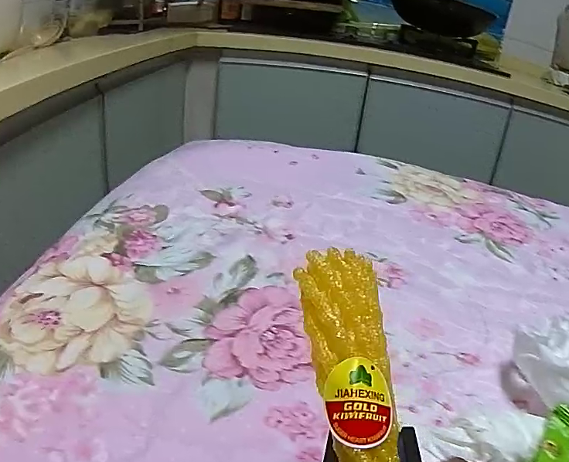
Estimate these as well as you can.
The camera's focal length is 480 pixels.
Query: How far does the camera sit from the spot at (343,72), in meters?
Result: 1.102 meters
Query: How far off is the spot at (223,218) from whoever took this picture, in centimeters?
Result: 38.2 centimeters
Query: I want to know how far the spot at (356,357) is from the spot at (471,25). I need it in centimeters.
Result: 136.1 centimeters
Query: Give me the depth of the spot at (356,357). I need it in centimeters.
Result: 9.8 centimeters
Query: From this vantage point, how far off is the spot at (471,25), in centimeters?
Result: 120.1 centimeters
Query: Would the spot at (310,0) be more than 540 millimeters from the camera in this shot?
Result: Yes
